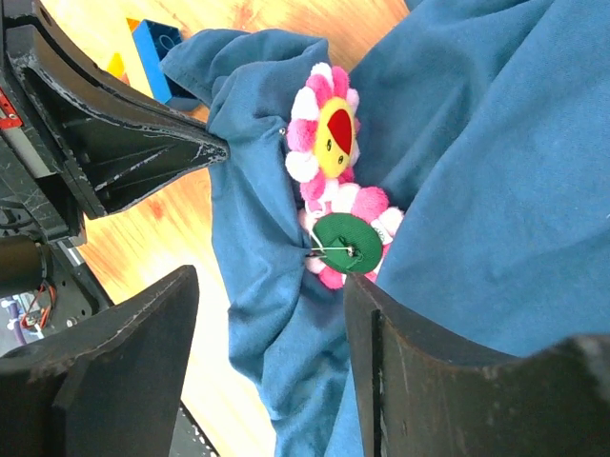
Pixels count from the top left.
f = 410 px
Q1. distance camera point column 111, row 356
Report lengths in metres.
A1. 0.074 m

Q2. depth of point column 580, row 156
Report lengths in metres.
A2. 0.182 m

Q3. Which one's further back, point column 158, row 85 or point column 31, row 112?
A3. point column 158, row 85

Q4. Determine whether point column 570, row 48 is positioned farther from the camera than point column 295, row 400. Write 1 for yes and 0 for no.
A4. 0

